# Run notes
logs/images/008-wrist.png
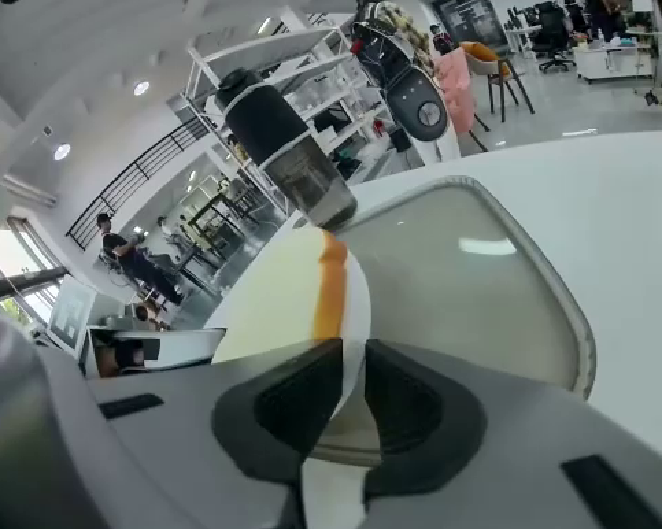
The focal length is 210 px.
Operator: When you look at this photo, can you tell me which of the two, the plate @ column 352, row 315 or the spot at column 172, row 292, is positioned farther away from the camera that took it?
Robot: The spot at column 172, row 292
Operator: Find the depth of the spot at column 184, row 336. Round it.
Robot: 0.16 m
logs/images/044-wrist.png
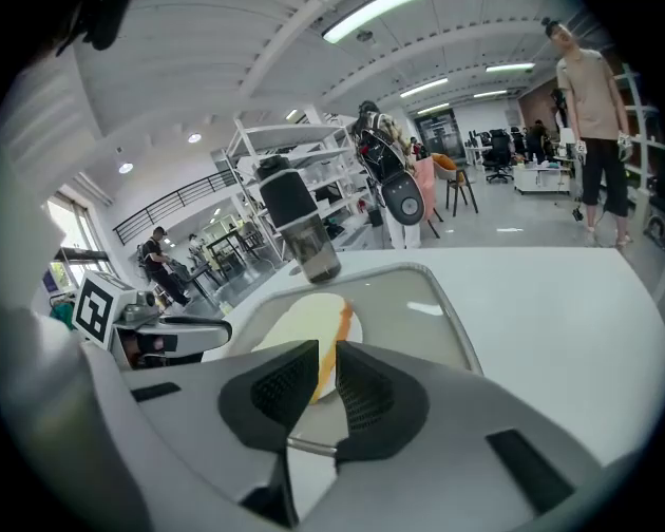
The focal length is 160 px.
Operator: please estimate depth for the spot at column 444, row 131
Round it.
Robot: 3.11 m
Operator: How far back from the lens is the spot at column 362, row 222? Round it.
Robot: 2.55 m
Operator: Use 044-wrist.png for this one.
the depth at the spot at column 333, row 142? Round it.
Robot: 2.70 m
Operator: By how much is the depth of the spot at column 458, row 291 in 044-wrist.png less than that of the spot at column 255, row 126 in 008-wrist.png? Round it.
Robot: 0.04 m
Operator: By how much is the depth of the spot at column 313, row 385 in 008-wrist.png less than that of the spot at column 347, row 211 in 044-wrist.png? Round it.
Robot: 3.17 m
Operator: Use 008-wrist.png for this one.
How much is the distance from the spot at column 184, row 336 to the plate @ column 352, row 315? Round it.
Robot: 0.14 m
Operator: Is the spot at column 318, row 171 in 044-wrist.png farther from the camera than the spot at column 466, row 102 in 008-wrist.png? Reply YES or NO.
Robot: YES
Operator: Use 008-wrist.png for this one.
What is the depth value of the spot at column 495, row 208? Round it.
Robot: 0.15 m
